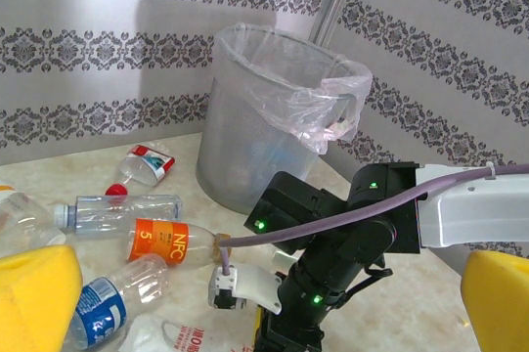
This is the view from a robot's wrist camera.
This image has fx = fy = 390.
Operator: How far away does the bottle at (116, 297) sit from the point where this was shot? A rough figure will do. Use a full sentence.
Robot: From the lens, the bottle at (116, 297) is about 438 mm away.
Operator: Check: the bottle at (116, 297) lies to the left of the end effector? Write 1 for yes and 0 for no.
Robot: 1
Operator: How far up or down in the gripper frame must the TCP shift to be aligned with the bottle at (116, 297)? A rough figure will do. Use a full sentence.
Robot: In the tool frame, the up-or-down offset from the tool line to the bottle at (116, 297) is 296 mm down.
